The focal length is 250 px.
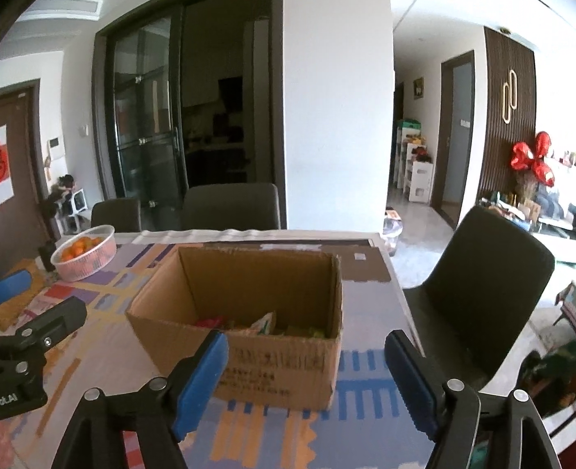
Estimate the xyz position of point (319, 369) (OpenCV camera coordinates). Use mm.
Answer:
(27, 122, 205)

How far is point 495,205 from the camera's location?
1.683 m

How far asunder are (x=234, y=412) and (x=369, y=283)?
358 millimetres

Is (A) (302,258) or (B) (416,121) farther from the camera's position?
(B) (416,121)

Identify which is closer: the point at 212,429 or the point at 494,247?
the point at 212,429

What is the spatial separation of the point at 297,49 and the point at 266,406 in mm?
1477

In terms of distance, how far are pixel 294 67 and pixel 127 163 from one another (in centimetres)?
143.7

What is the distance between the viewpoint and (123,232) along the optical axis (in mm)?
832

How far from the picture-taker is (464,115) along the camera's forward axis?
2363 millimetres

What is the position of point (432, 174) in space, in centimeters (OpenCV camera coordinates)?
(196.3, -88.8, 303.0)

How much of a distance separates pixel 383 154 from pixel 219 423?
139.6 cm

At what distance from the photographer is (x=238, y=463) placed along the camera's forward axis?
0.192 metres

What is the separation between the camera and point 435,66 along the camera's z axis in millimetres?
2499

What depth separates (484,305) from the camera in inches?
19.45

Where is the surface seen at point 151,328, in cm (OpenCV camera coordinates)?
(-14.4, 9.2, 22.1)

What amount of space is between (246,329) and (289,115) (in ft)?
3.943

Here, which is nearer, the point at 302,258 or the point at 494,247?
the point at 302,258

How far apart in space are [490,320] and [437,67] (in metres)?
3.570

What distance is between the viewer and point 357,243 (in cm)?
65.8

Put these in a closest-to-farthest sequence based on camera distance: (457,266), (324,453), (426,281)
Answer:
(324,453) < (457,266) < (426,281)

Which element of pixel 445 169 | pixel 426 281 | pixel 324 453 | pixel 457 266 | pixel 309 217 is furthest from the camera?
pixel 445 169

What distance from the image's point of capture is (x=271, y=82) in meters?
1.209

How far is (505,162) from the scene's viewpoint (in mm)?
1672
